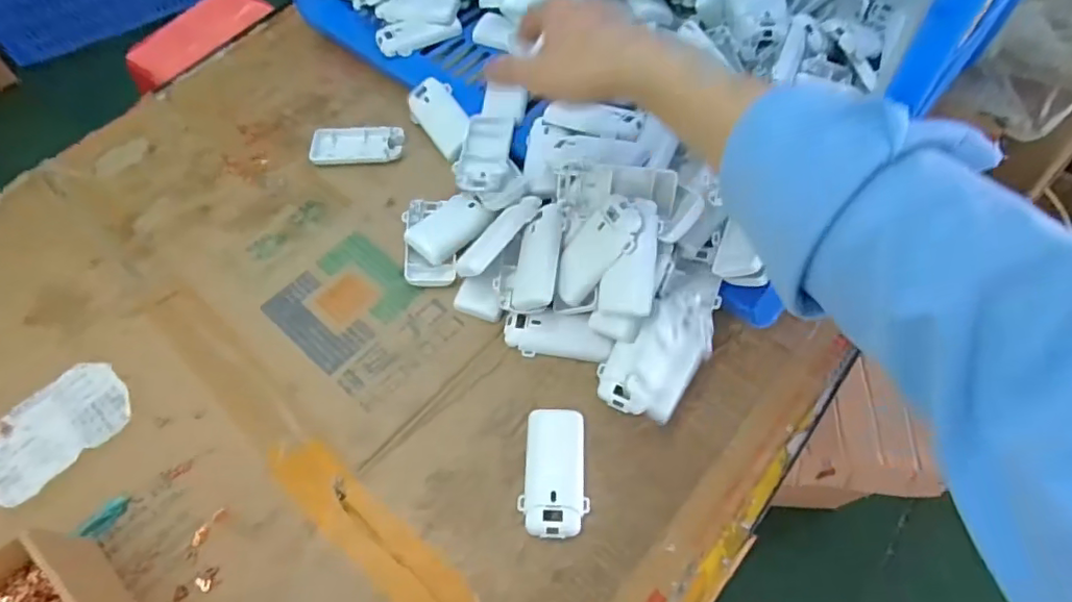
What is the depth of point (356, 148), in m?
0.62
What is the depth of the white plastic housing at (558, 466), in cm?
45.1
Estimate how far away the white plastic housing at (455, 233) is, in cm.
54.3
